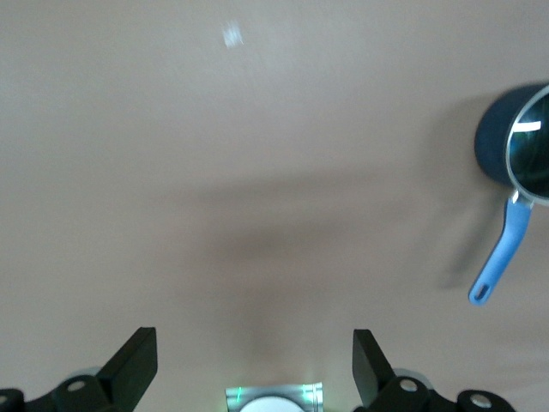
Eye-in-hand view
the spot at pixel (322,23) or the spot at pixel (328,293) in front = spot at pixel (322,23)
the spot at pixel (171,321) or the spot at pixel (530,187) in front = spot at pixel (530,187)
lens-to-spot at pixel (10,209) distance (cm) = 55.0
